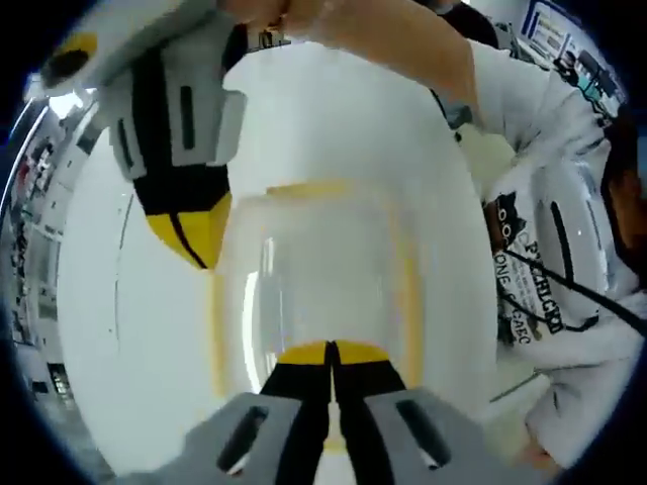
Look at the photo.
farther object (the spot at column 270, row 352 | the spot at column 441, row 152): spot at column 441, row 152
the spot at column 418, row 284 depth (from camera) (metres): 0.198
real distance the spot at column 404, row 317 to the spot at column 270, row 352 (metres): 0.138
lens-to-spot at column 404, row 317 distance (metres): 0.190
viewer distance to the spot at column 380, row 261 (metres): 0.208
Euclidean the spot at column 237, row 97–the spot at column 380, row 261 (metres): 0.184
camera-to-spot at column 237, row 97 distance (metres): 0.065
